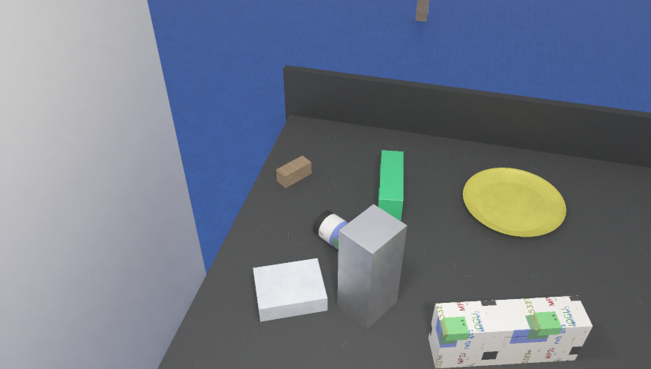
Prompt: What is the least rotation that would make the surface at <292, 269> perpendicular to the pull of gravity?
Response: 0 deg.

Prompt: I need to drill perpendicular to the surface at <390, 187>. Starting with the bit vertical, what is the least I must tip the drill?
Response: 0 deg.

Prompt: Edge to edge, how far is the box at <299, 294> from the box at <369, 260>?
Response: 2 centimeters.

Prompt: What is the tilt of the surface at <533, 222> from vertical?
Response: 90 deg.

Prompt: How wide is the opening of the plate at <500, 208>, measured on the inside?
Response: 20 centimeters.

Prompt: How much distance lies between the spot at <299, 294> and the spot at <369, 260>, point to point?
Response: 18 centimeters.

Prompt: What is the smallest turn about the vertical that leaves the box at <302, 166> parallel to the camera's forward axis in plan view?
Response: 49 deg.

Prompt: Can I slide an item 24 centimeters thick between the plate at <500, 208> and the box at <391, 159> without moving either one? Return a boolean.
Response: False

